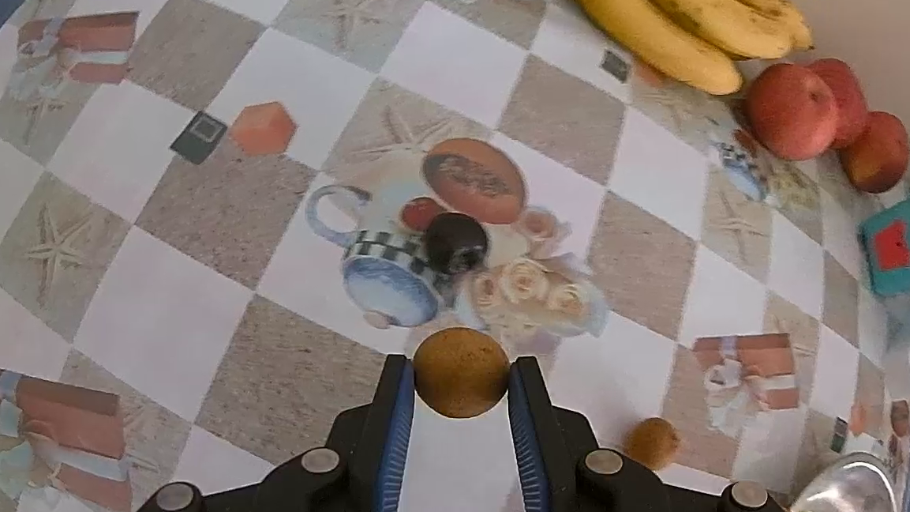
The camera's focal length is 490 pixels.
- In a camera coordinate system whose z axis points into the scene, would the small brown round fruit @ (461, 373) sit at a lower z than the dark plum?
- yes
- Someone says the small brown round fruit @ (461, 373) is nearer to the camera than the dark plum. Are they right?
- yes
